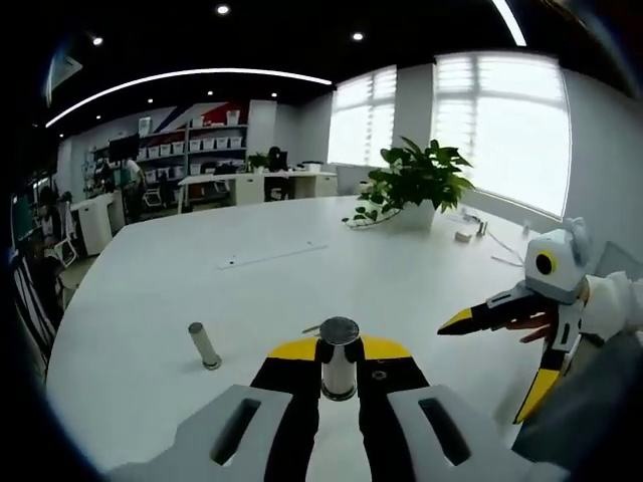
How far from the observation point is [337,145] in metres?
3.909

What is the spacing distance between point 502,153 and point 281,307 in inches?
96.10

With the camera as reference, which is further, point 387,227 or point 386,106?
point 386,106

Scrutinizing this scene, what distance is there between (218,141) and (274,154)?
6.556 feet

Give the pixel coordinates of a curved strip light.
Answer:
[191,72]

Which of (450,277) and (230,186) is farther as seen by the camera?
(230,186)

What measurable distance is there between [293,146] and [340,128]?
1.955m

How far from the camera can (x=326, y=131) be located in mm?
4105

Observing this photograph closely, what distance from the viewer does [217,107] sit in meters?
3.909

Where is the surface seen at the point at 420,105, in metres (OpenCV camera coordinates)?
(1.117, -1.826, 2.188)

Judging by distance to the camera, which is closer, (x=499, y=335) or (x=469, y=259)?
(x=499, y=335)

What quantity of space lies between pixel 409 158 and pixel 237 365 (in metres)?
0.812

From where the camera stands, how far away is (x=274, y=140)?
4912 mm

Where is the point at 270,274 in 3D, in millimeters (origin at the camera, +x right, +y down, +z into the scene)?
(-133, 61, 423)

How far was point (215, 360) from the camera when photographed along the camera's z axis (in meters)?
0.202

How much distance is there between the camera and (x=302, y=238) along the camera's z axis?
2.030ft

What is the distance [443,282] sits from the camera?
1.422 feet

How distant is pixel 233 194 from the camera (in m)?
2.859

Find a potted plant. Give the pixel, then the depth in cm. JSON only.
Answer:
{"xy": [414, 183], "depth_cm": 71.8}

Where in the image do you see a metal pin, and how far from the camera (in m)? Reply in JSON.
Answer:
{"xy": [340, 363], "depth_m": 0.100}
